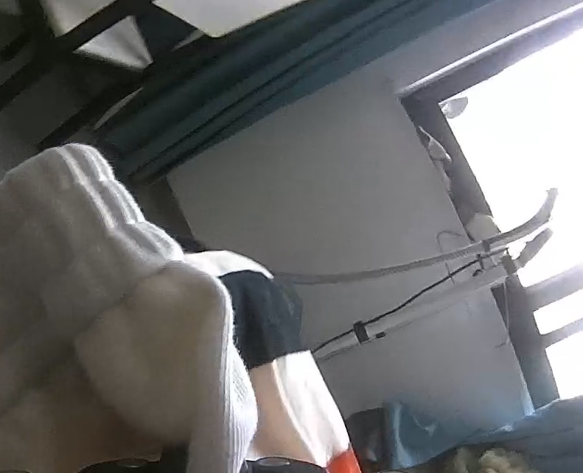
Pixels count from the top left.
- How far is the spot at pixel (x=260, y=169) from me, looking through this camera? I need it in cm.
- approximately 179cm
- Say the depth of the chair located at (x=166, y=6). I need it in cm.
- approximately 106cm
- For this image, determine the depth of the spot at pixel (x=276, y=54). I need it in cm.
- approximately 165cm
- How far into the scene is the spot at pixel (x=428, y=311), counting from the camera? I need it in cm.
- approximately 160cm
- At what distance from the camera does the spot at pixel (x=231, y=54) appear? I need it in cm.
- approximately 165cm
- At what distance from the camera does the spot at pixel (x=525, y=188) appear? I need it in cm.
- approximately 171cm
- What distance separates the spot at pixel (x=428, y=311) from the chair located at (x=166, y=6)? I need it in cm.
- approximately 110cm
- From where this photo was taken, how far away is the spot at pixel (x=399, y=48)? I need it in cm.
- approximately 166cm
